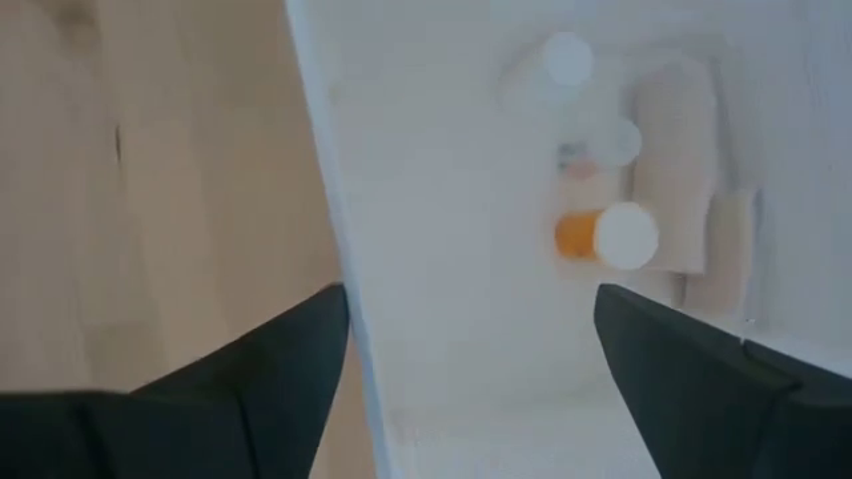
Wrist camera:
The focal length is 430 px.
<question>Moving your eyes upward from the bottom of the picture, which do you hit first: the white bottle near (x=566, y=60) or the white cap near (x=606, y=238)?</question>
<answer>the white cap</answer>
<question>If the white cap near (x=606, y=238) were slid left in the camera's view with the gripper held still, would the two get closer?</question>
<answer>yes</answer>
<question>With col = 1 - int(2 * x / width), which index would the white bottle near (x=566, y=60) get, column 1 or column 0?</question>
<answer>column 0</answer>
